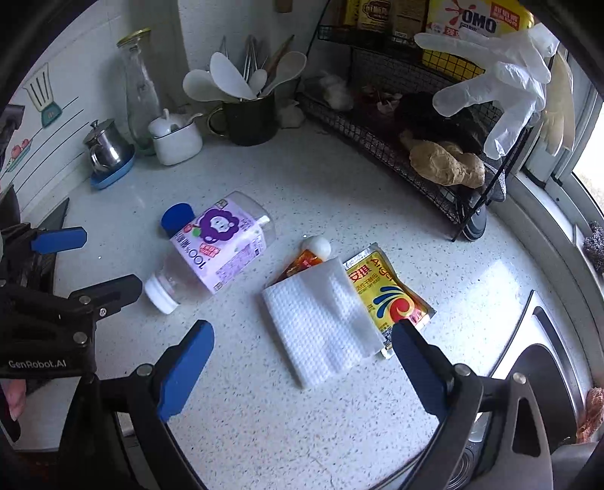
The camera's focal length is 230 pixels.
Query: Please tell me the depth of the spot at pixel (439, 159) as seen from the camera. A rough figure will do.
Result: 198 mm
Query: i need the depth for the spot at pixel (383, 368)
A rough figure will do.
Result: 172 mm
Query: Is the spot at pixel (292, 104) nearer the camera than the spot at pixel (226, 289) is?
Result: no
